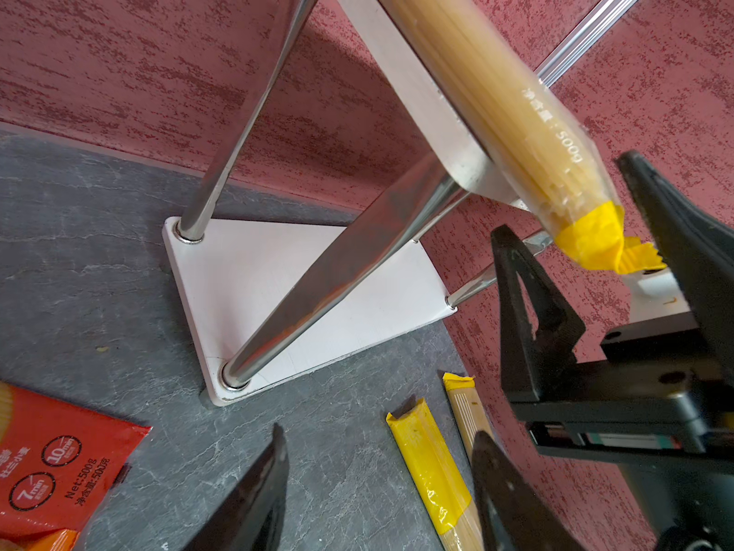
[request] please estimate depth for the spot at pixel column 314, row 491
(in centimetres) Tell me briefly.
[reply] Roughly 35.5 cm from the viewpoint.
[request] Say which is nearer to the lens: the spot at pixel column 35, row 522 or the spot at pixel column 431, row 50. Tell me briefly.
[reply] Going with the spot at pixel column 431, row 50.
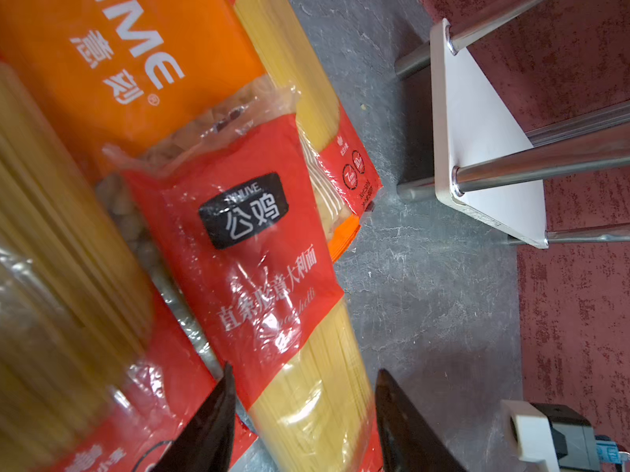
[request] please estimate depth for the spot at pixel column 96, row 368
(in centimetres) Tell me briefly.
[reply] Roughly 9.6 cm from the viewpoint.
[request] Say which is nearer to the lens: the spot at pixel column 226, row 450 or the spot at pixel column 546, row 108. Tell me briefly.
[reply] Going with the spot at pixel column 226, row 450.
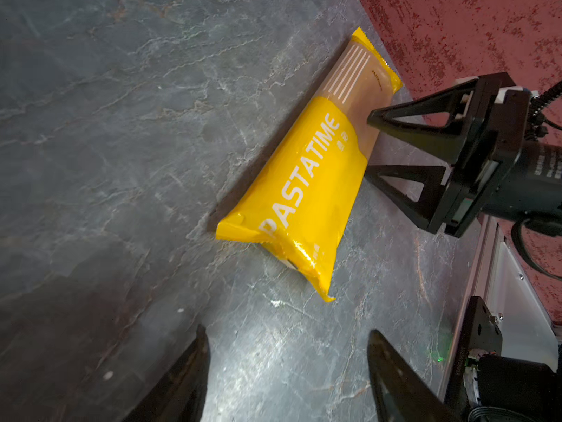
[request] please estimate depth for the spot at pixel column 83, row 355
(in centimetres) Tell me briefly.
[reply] Roughly 11.3 cm from the viewpoint.
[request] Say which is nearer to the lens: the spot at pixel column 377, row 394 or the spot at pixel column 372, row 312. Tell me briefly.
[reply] Going with the spot at pixel column 377, row 394.
